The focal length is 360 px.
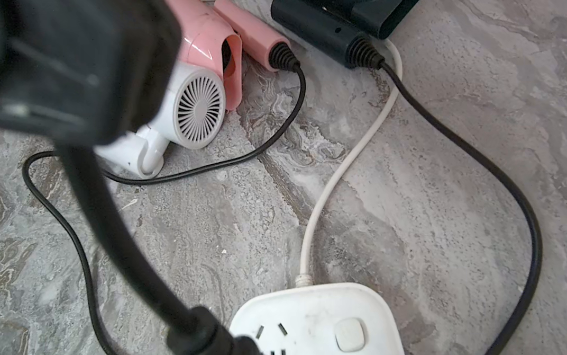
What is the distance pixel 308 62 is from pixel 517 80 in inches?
7.08

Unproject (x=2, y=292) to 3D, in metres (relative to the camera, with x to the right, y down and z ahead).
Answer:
(-0.246, 0.093, 0.289)

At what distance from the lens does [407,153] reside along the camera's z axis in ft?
0.936

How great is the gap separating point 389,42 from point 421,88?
0.062 meters

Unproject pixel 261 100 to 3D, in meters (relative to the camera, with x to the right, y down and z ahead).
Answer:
(-0.023, -0.068, 0.351)

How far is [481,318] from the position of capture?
20.9 cm

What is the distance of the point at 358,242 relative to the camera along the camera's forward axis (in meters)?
0.251

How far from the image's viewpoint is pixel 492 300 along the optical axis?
214mm

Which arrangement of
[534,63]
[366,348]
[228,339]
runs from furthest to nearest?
[534,63] > [366,348] > [228,339]

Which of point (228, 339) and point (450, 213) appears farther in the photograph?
point (450, 213)

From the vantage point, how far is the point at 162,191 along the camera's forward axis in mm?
316

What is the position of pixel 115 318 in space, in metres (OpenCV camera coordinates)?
(-0.128, 0.100, 0.255)

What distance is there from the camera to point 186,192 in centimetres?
30.9

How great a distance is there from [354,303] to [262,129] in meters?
0.181

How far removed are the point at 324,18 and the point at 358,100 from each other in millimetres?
86

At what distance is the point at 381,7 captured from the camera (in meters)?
0.333

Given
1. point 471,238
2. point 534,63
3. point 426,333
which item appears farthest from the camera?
point 534,63

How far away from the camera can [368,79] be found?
33.9 cm

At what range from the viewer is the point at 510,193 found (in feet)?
0.821

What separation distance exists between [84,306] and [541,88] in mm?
392

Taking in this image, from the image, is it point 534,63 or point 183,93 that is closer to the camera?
point 183,93

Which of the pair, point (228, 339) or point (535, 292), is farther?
point (535, 292)

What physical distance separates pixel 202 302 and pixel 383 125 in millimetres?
197
